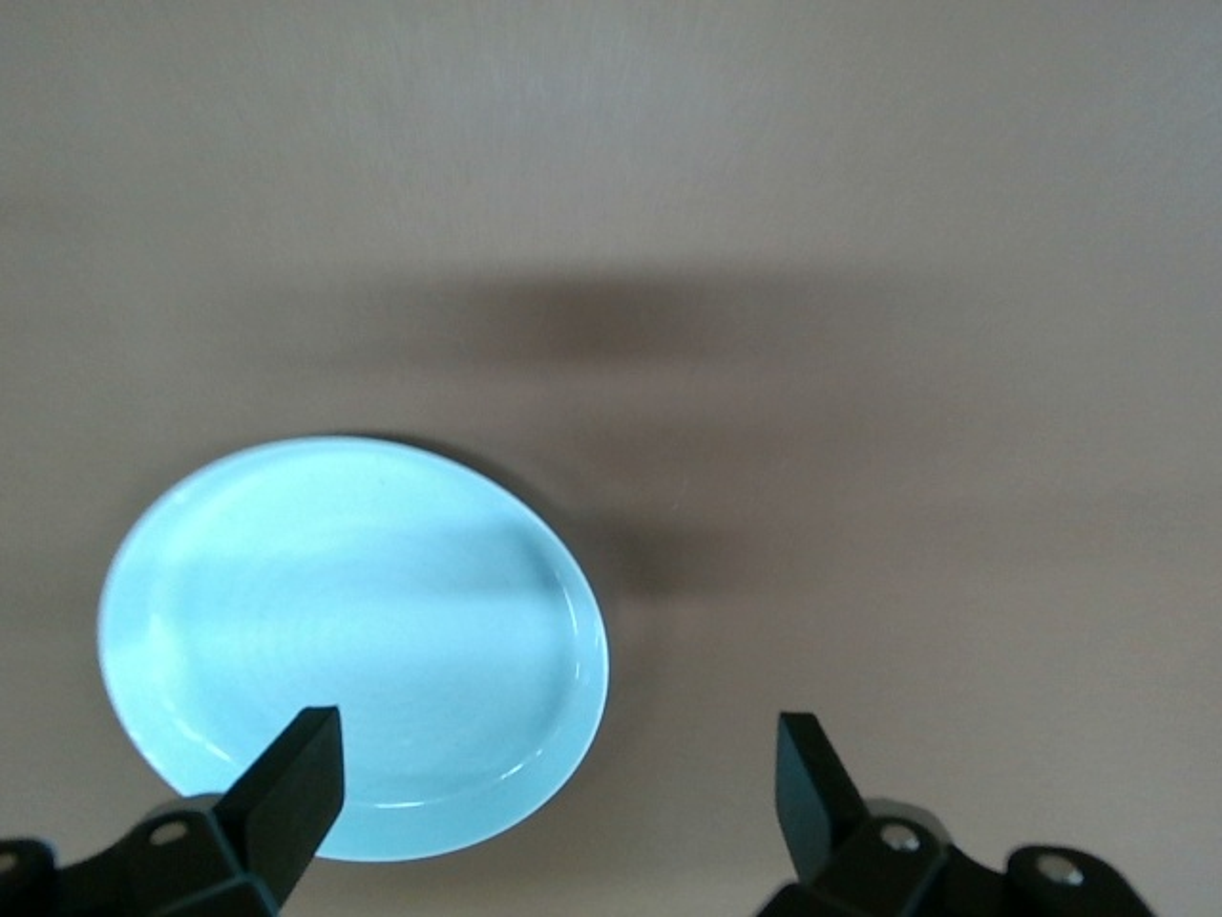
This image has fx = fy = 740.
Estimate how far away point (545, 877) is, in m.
0.34
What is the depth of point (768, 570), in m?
0.29
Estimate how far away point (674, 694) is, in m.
0.31
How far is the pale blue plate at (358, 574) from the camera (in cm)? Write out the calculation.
Real size ≈ 18.9 cm
Edges: (123, 542), (588, 746)
Size in pixels = √((588 - 123)² + (746 - 542)²) = 508 px
Distance from the camera = focal length × real size / size in pixels = 740 × 18.9 / 508 = 27.5 cm
